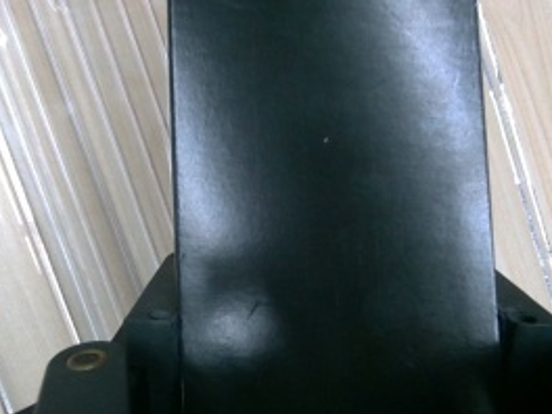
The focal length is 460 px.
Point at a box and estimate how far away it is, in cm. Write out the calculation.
Position in the image: (329, 241)
Opposite edges: (179, 256), (493, 245)
Span in pixels = √((493 − 179)² + (256 − 245)²) = 314 px
Physical span ≈ 5.0 cm
Distance = focal length × physical span ÷ span in pixels = 460 × 5.0 ÷ 314 = 7.3 cm
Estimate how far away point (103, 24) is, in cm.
18.0
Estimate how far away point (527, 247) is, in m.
0.23
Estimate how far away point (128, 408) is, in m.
0.06
